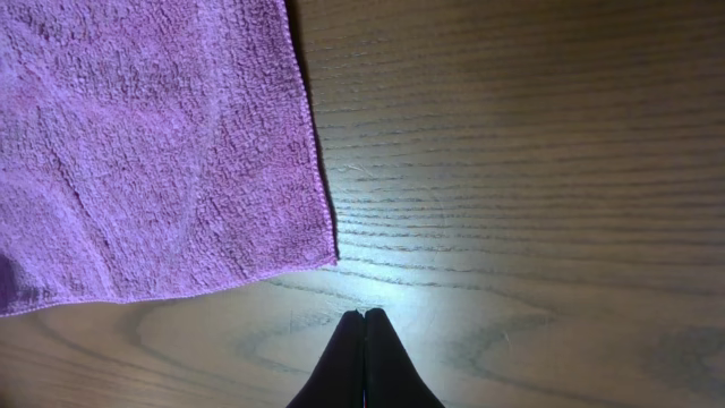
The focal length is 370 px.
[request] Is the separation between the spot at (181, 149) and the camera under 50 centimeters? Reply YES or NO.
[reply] YES.
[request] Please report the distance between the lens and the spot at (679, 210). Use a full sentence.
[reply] From the viewpoint of this photo, the spot at (679, 210) is 14.5 centimeters away.
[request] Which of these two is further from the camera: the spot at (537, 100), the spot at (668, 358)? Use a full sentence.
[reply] Seen from the camera, of the spot at (537, 100) and the spot at (668, 358) the further one is the spot at (668, 358).
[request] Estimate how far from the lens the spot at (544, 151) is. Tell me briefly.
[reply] The spot at (544, 151) is at a depth of 15.0 centimeters.
